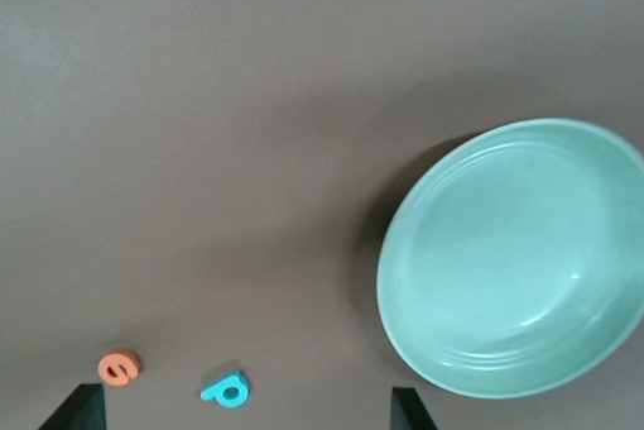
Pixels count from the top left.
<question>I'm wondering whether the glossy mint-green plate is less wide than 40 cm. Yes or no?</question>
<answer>Yes</answer>
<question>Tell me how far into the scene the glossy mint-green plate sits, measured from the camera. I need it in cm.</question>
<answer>34.2 cm</answer>
